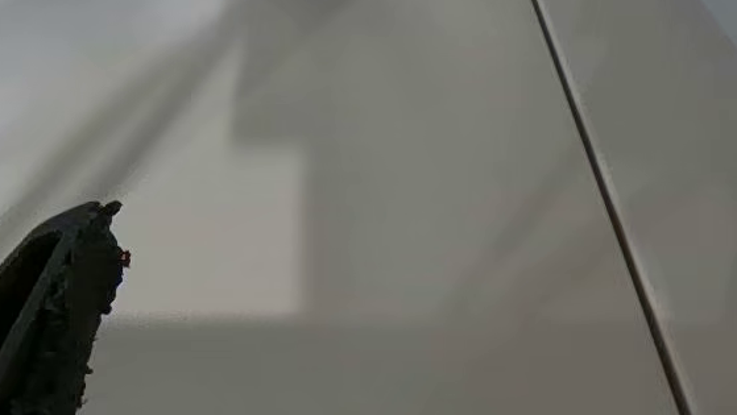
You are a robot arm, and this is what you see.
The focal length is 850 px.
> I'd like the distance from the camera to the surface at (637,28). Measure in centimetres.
36
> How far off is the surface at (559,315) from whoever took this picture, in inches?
9
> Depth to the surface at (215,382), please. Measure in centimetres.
20
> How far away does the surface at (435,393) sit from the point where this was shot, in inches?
8
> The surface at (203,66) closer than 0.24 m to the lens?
no
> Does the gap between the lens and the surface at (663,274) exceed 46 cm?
no
